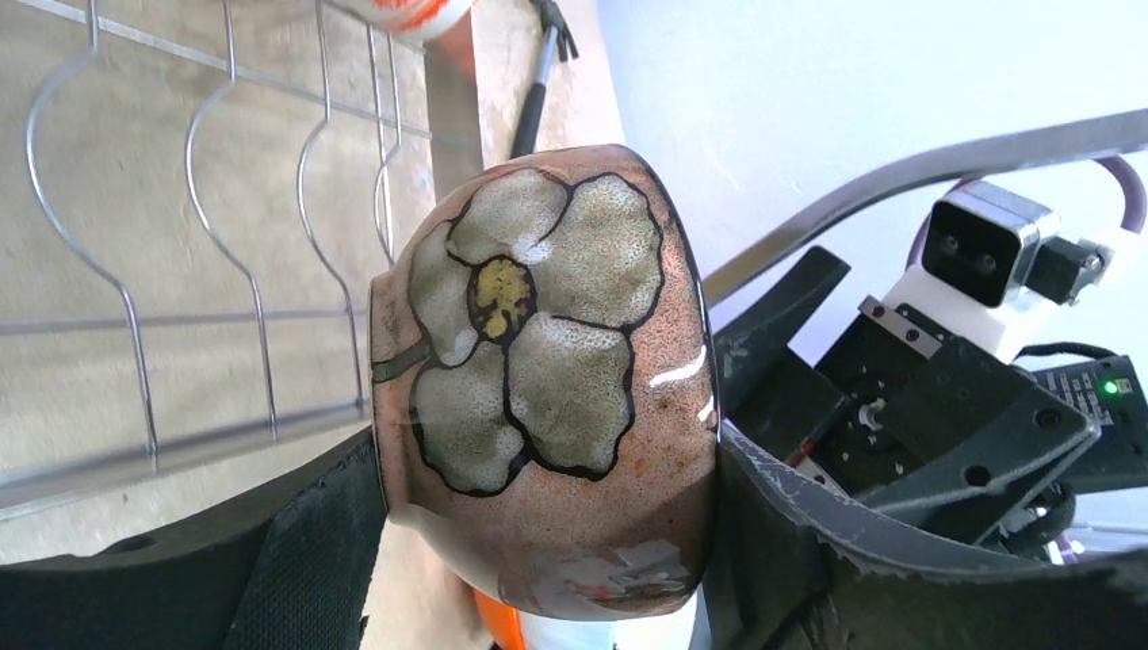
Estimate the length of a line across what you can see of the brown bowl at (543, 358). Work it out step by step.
True size ≈ 7.2 cm
Opposite edges: (374, 398), (714, 375)
Size in the image = √((714 - 374)² + (398 - 375)²) = 341 px
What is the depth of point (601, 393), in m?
0.11
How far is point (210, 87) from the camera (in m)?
0.23
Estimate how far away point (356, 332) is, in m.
0.29
